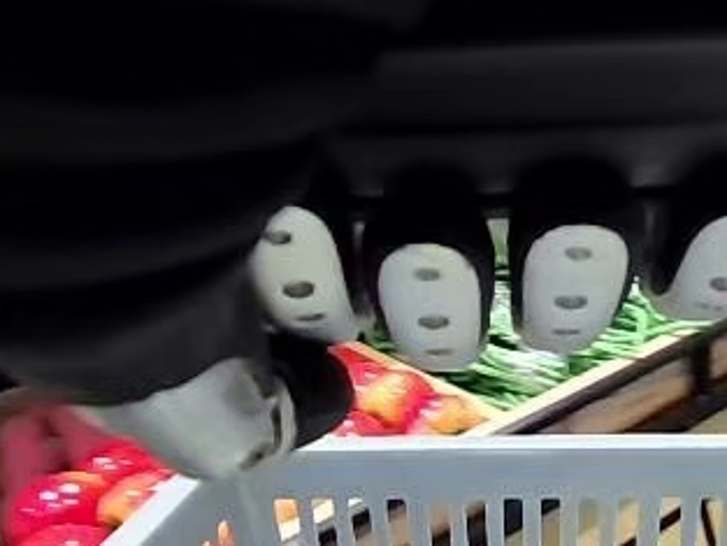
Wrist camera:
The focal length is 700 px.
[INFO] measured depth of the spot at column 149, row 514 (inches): 9.4
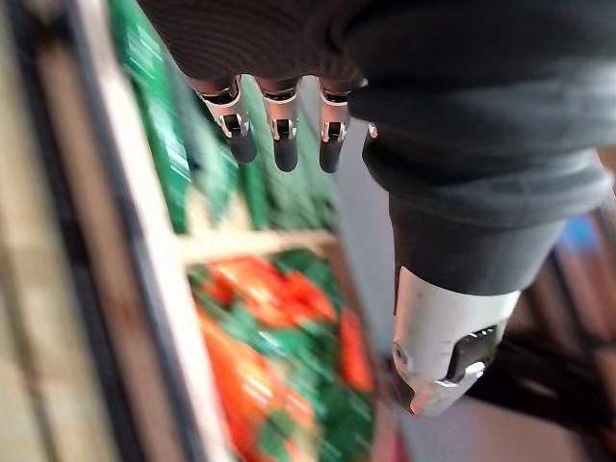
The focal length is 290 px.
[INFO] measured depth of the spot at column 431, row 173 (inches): 2.6
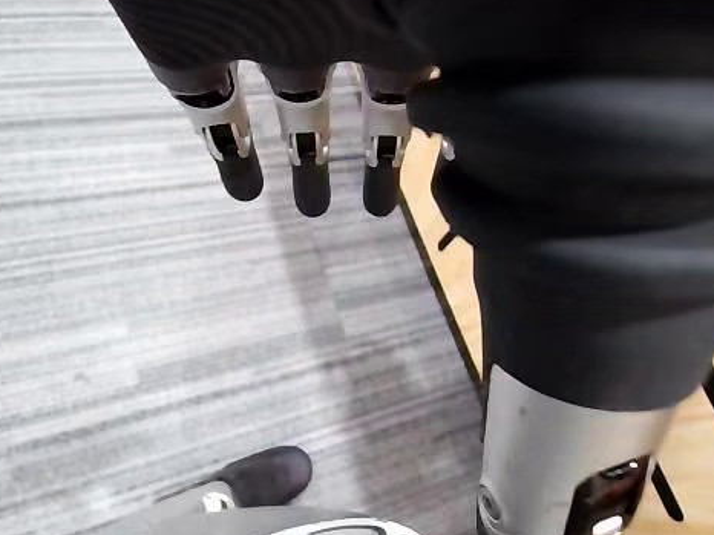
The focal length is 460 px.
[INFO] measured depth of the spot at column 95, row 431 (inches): 21.0
